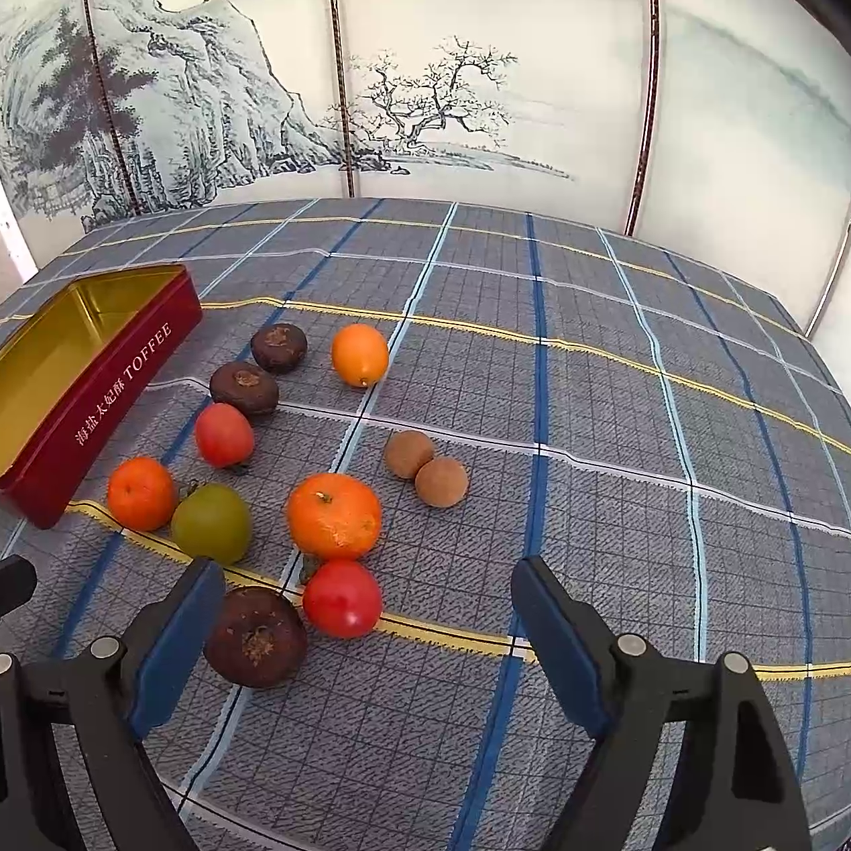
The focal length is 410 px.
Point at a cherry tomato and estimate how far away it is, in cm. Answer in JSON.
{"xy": [343, 597], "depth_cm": 14.8}
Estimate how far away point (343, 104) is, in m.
0.512
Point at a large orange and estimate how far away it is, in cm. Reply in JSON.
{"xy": [335, 515], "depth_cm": 16.6}
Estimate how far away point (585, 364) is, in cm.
26.2
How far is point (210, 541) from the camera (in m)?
0.167
